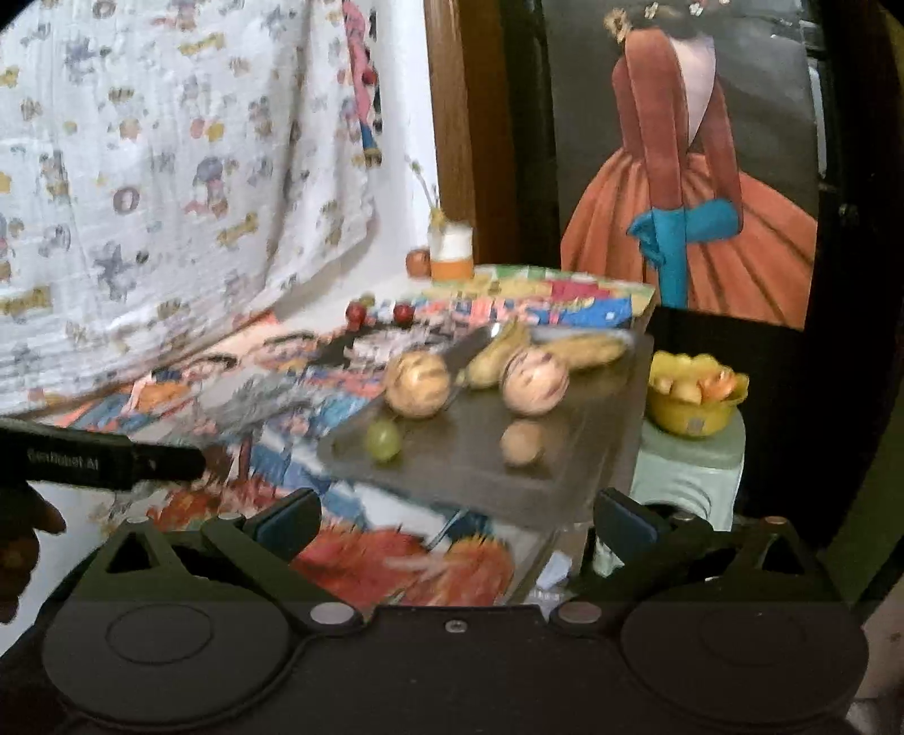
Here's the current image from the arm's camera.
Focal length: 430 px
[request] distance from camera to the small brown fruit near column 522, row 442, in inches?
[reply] 10 in
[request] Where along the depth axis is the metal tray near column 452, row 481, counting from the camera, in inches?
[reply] 10 in
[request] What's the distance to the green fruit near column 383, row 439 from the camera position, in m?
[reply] 0.27 m
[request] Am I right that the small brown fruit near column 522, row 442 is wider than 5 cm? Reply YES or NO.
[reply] NO
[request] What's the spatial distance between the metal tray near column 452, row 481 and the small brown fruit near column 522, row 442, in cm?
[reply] 5 cm
